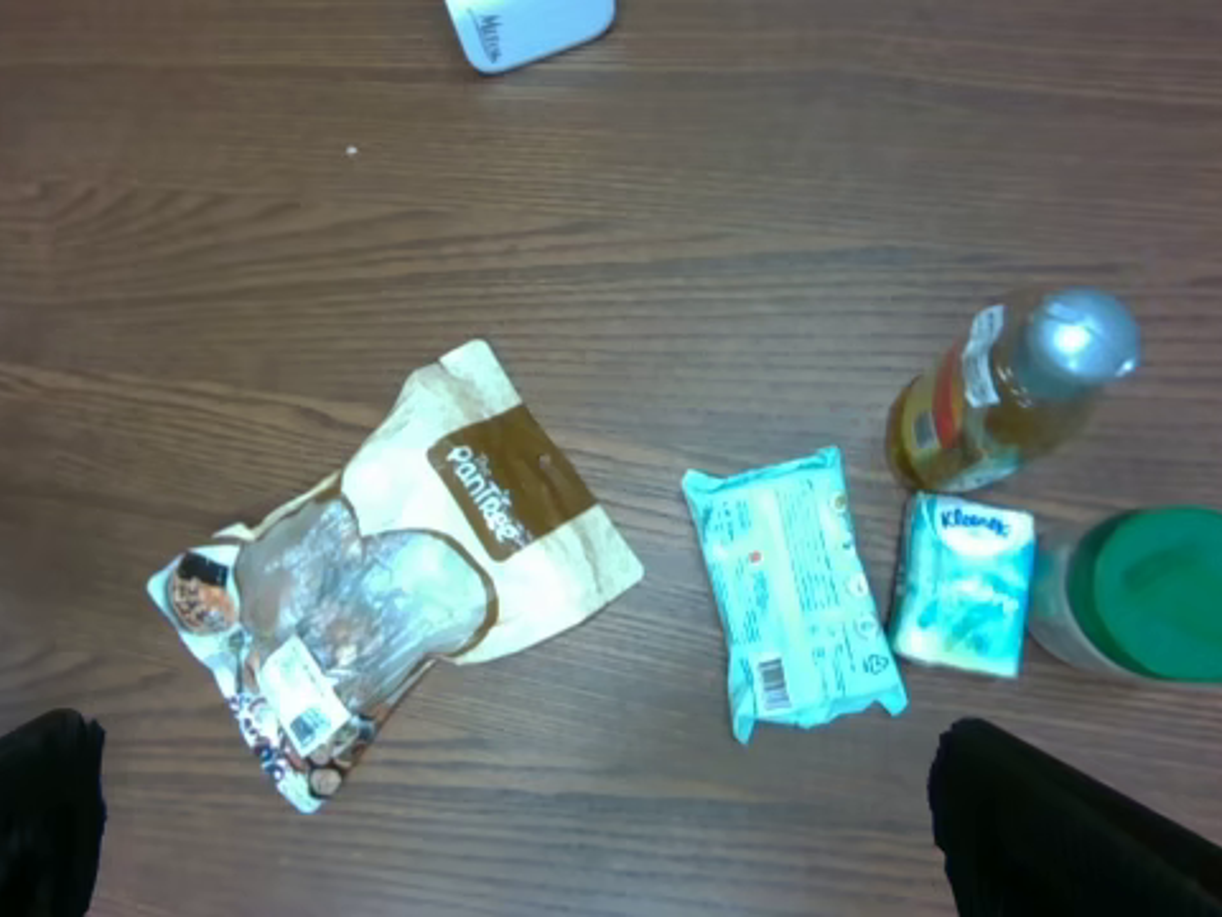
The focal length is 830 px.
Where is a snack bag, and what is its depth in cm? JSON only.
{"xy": [406, 574], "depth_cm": 41.6}
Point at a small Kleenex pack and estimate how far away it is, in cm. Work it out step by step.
Location: (966, 587)
Endpoints: (951, 668), (976, 501)
Apparent size = sqrt((976 - 951)**2 + (668 - 501)**2) = 169 px
Physical size ~ 7.5 cm
Depth = focal length * physical size / apparent size = 830 * 7.5 / 169 = 36.8 cm
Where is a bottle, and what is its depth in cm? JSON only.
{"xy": [1004, 393], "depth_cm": 27.8}
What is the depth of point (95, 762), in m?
0.094
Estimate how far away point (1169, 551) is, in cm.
30.4
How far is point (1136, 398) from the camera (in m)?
0.391
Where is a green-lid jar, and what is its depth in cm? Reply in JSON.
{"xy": [1174, 592], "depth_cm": 30.1}
